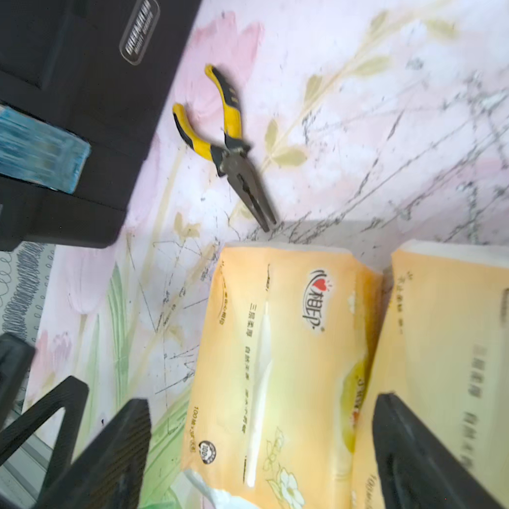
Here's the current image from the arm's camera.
claw tip to the pale orange tissue pack at <290, 323> distance - 7.6 cm
